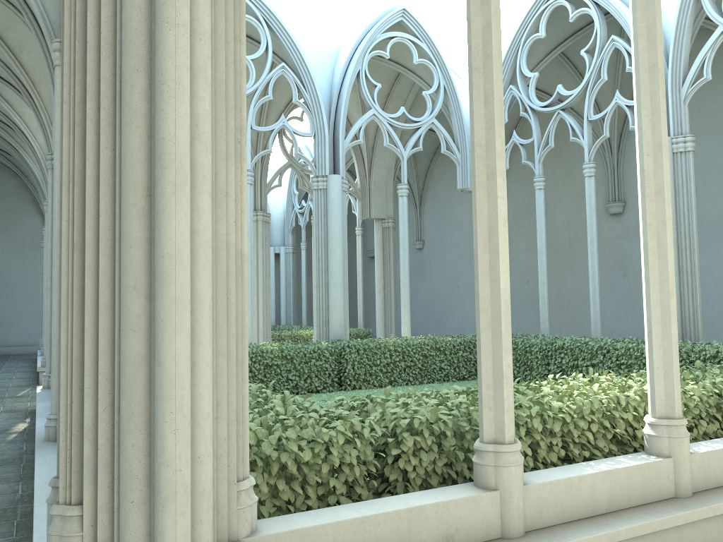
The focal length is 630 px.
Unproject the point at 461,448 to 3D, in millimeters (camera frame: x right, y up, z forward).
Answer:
(574, -1021, 3599)

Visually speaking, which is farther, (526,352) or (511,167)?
(511,167)

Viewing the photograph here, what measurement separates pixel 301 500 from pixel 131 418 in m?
1.15

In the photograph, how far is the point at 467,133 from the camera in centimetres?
1396

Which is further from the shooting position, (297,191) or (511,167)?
(297,191)

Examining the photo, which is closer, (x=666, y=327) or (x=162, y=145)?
(x=162, y=145)

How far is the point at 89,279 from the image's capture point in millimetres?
2276

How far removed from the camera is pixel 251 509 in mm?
2545

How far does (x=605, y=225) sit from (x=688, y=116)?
6768mm

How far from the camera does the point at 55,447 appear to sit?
5.37 m

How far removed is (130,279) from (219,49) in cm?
100

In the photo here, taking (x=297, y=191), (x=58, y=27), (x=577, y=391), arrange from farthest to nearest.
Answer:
1. (x=297, y=191)
2. (x=58, y=27)
3. (x=577, y=391)

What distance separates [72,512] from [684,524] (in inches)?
119

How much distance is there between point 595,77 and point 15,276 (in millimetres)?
22740

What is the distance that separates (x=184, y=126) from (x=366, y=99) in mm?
10792

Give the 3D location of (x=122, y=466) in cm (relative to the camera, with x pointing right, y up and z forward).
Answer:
(-84, -69, 220)

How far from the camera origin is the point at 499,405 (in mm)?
3125

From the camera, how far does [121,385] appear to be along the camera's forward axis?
7.30ft

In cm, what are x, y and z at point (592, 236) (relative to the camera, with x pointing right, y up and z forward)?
(416, 62, 1126)

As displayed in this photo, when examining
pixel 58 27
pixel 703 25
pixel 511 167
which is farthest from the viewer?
pixel 511 167

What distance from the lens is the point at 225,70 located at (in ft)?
8.40

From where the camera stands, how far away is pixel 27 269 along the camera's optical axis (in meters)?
25.0

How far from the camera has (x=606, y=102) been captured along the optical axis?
15.5 meters
